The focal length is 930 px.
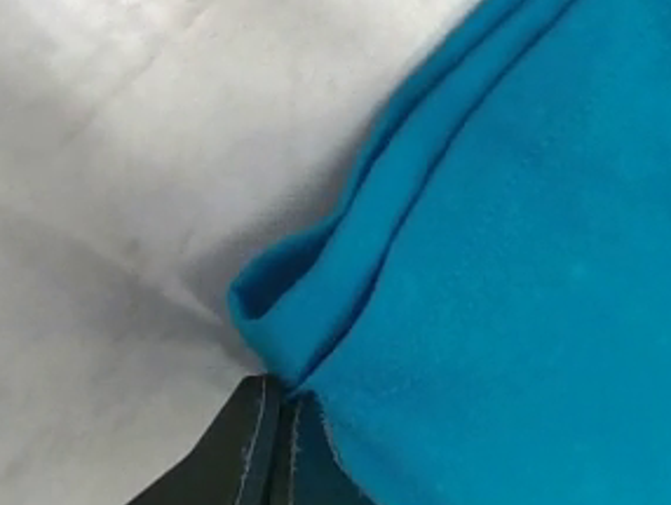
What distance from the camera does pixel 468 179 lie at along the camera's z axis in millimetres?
167

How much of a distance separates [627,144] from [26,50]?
0.109 metres

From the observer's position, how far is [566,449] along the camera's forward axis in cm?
19.6

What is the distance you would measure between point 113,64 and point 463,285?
7.5cm

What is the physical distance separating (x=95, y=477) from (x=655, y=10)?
0.424 feet

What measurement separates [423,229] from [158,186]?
1.90 inches

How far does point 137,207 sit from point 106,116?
1.5 centimetres

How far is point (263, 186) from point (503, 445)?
78 mm

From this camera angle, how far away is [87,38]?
13.3 cm

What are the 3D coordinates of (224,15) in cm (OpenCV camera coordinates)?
(-1.7, -3.5, 14.0)

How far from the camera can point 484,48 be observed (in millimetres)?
159

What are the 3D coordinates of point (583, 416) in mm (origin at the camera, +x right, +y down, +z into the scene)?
(52, 35, 195)

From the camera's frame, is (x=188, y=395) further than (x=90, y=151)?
Yes

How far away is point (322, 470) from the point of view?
0.338 feet

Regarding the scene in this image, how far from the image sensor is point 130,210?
0.144 m

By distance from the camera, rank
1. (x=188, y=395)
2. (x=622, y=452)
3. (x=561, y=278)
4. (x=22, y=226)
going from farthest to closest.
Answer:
1. (x=622, y=452)
2. (x=561, y=278)
3. (x=188, y=395)
4. (x=22, y=226)

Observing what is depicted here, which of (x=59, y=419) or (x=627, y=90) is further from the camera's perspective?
(x=627, y=90)

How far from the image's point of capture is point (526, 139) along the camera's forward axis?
0.553ft

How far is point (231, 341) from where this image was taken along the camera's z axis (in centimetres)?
15.9

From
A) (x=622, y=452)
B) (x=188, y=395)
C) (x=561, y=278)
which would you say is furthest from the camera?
(x=622, y=452)

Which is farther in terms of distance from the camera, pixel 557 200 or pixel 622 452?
pixel 622 452

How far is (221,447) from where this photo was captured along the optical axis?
11.0 cm

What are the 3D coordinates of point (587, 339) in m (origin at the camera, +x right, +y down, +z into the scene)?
(0.051, 0.018, 0.189)
